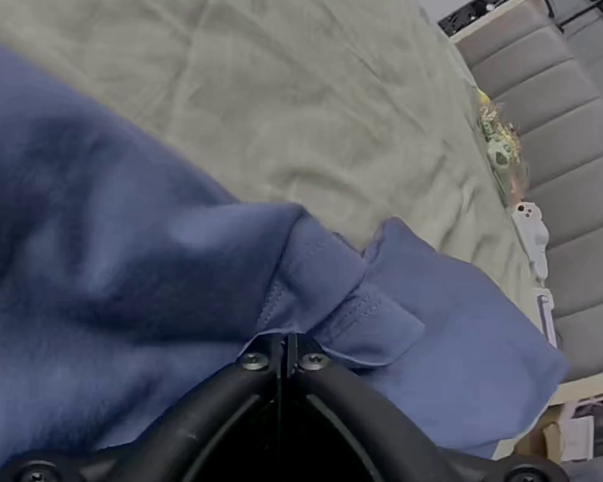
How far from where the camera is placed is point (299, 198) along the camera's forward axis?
6.42 inches

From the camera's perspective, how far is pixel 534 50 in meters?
0.800

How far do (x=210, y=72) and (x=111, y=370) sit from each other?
12.6 cm

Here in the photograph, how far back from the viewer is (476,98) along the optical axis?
76.1 centimetres

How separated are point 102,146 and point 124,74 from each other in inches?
1.32

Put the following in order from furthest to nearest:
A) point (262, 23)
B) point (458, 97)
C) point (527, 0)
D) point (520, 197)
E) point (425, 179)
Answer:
point (527, 0) → point (520, 197) → point (458, 97) → point (425, 179) → point (262, 23)

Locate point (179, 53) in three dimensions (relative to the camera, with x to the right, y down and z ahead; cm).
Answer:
(-5.2, -7.9, 12.9)

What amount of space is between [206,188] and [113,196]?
3.3 cm

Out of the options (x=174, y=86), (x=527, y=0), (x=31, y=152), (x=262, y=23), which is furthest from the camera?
(x=527, y=0)

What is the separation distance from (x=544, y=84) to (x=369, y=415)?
107.5 centimetres

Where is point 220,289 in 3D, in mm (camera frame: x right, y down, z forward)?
(-26, 16, 113)

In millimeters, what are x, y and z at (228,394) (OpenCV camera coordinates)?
(-17, 37, 79)

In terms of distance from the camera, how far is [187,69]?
0.428 feet

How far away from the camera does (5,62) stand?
7.2 centimetres

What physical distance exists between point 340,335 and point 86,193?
106mm

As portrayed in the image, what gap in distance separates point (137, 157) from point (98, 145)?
0.044 ft

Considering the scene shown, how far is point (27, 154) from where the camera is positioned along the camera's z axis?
76 mm

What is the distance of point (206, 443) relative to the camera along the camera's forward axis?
6.7 centimetres

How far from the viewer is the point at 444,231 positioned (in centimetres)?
29.2

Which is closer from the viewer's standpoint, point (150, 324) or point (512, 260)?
point (150, 324)

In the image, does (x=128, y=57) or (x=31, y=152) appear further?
(x=128, y=57)

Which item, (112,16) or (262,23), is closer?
(112,16)

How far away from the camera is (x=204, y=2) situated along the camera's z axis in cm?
14.9
